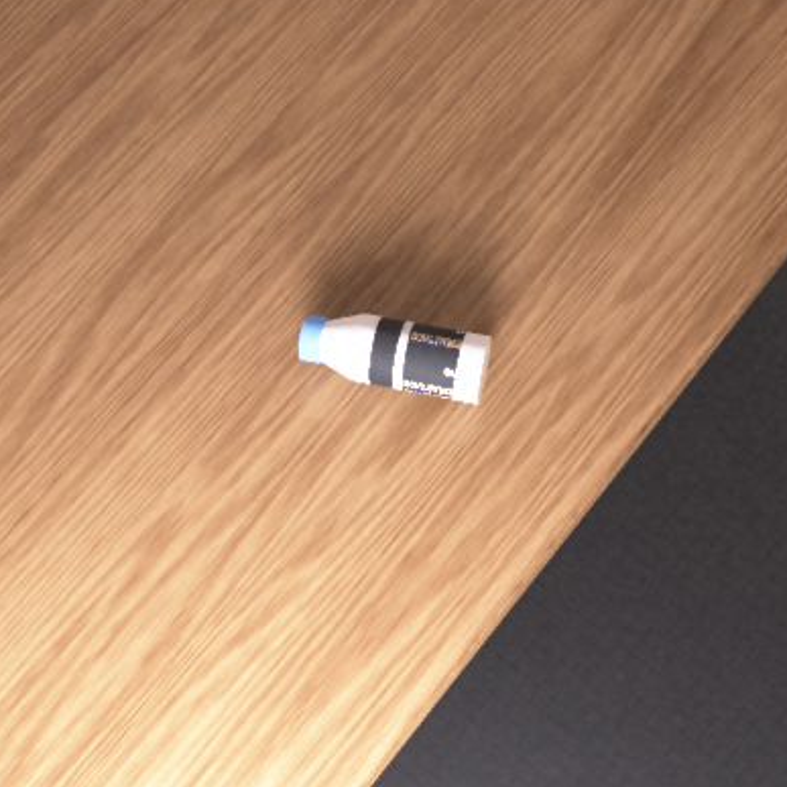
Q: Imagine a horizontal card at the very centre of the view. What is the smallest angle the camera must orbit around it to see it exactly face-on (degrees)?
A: Around 22 degrees
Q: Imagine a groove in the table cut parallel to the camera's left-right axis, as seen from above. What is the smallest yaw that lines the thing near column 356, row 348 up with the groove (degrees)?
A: Around 13 degrees
